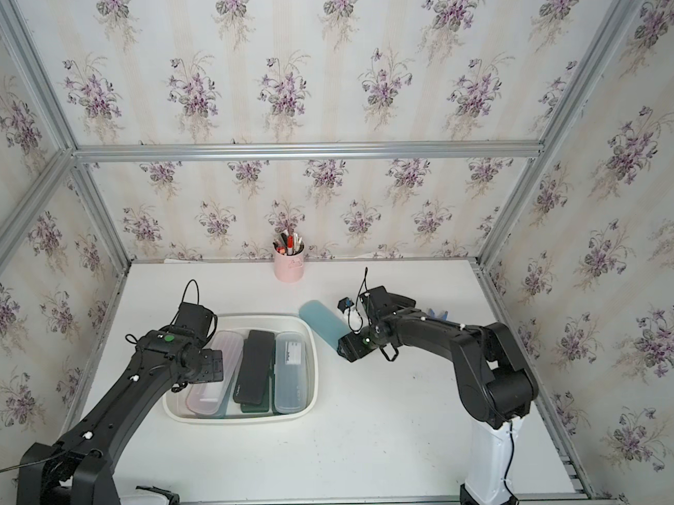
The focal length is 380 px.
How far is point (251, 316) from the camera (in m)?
0.99
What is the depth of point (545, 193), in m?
1.00
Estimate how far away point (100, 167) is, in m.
1.01
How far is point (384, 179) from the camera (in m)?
1.07
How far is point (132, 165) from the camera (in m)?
1.01
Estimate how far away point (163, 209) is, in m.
1.11
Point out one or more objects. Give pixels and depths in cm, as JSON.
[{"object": "black pencil case", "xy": [256, 356], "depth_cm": 95.5}]
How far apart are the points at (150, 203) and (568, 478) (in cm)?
124.0
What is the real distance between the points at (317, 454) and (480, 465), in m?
0.34
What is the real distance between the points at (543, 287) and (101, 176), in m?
1.23
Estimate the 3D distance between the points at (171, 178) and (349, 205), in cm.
51.6
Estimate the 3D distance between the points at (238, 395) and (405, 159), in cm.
75.5
